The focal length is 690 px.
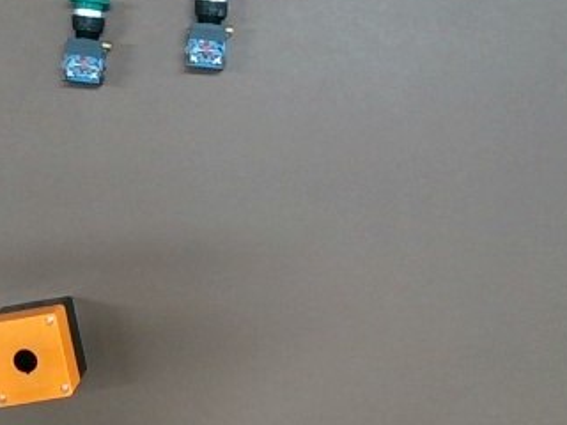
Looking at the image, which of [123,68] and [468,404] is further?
[468,404]

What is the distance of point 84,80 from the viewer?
23.79 inches

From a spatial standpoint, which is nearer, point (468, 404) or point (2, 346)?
point (2, 346)

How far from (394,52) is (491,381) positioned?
33.5 centimetres

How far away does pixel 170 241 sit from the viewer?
0.654 metres

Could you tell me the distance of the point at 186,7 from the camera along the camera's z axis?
24.61 inches

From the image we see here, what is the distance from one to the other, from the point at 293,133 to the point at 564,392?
0.371 metres

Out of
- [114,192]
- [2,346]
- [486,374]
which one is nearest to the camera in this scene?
[2,346]

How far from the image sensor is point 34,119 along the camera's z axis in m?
0.629

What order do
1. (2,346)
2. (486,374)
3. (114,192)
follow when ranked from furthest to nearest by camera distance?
(486,374)
(114,192)
(2,346)

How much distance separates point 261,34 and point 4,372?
38.6cm

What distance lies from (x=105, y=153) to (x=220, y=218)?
0.412 ft

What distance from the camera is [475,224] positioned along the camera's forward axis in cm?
67.1

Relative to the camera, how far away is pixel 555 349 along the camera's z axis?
27.30 inches

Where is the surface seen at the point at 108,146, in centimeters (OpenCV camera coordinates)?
(-16.6, -6.3, 63.8)

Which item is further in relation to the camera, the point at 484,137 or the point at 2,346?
the point at 484,137

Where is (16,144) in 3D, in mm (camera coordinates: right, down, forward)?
(-253, -65, 631)

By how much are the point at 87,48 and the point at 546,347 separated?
0.522 meters

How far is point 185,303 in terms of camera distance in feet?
2.176

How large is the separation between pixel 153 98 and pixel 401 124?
234 millimetres

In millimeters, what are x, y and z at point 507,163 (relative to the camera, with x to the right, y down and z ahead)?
(210, -46, 664)

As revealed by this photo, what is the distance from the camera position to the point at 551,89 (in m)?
0.657

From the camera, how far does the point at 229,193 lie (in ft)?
2.137
